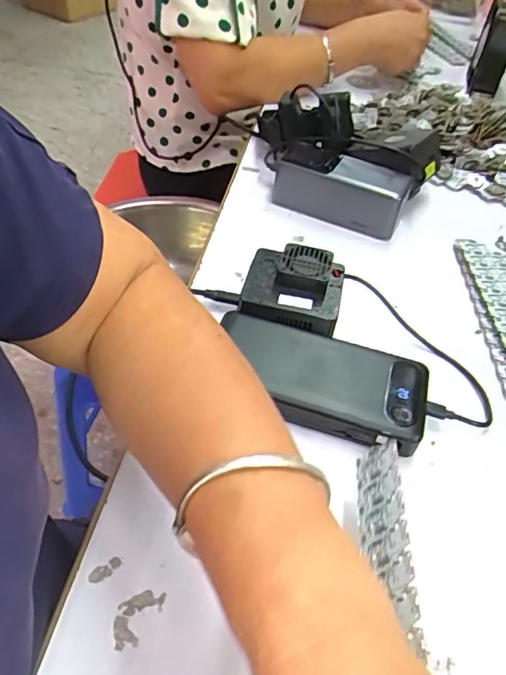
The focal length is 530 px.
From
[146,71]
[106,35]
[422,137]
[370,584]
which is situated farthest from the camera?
[106,35]

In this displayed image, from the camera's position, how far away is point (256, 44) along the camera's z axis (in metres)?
0.72

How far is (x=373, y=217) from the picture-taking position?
536mm

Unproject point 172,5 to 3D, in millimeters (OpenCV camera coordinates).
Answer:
(-98, -406, 648)

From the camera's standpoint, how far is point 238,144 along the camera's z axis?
0.89 metres

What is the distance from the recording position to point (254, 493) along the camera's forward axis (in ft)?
0.64

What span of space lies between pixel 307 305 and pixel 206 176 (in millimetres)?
582

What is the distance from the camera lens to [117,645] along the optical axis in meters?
0.27

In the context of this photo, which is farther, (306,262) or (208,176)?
(208,176)

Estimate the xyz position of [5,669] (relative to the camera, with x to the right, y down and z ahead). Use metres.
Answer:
(-0.097, 0.131, 0.208)

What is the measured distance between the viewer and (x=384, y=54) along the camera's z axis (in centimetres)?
82.5

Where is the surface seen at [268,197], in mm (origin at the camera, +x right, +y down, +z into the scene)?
(16, -151, 571)

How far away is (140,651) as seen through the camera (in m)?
0.26

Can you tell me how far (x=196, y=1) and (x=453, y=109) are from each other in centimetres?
37.9

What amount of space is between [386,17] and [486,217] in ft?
1.22

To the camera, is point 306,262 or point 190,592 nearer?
point 190,592

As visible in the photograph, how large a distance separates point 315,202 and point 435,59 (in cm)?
68.8

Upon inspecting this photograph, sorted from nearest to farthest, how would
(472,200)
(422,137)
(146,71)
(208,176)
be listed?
(422,137), (472,200), (146,71), (208,176)

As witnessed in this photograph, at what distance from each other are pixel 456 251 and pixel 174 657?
0.44 metres

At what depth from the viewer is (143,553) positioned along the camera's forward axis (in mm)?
297

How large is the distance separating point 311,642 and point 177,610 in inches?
5.69

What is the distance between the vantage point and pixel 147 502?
0.32 metres

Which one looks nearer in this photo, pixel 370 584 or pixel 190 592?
pixel 370 584
